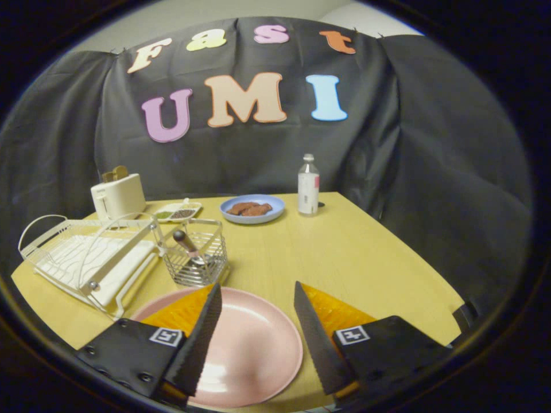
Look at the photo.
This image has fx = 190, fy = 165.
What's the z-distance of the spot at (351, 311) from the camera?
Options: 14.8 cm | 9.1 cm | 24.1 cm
9.1 cm
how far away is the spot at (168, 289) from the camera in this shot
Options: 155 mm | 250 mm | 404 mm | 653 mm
250 mm
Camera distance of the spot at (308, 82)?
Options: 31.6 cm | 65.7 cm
65.7 cm
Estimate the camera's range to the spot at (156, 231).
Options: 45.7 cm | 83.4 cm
45.7 cm
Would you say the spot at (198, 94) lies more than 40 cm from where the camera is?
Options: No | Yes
Yes
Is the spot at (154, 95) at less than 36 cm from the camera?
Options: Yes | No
No
